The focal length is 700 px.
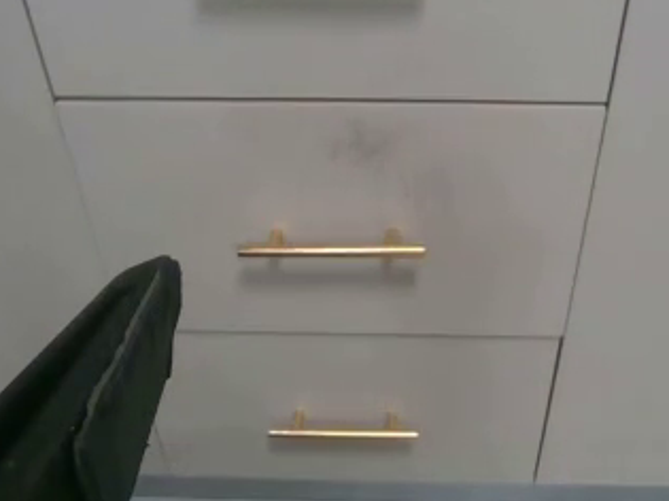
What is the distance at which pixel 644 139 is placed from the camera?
1.545 feet

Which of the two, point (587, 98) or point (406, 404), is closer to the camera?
point (587, 98)

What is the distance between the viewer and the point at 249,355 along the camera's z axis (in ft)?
2.072

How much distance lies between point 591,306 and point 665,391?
12.7cm

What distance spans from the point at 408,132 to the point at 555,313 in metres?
0.202

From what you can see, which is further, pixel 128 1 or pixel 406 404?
pixel 406 404

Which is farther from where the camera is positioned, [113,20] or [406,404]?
[406,404]

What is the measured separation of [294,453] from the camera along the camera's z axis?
0.705m

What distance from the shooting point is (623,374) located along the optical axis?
0.592 m

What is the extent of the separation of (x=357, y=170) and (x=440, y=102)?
0.259 feet

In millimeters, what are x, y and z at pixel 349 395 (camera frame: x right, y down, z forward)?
(14, 138, 647)

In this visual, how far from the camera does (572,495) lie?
30.52 inches

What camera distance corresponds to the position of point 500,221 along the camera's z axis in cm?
52.2

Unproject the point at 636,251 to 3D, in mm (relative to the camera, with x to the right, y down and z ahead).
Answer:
(234, 1, 523)

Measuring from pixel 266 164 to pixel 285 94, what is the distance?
0.057m

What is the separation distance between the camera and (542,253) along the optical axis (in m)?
0.534

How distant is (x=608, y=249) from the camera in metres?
0.524

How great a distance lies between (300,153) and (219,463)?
38.3cm

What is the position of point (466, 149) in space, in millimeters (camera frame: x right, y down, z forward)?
(93, -71, 492)

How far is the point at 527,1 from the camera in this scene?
1.412ft

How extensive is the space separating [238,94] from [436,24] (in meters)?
0.142
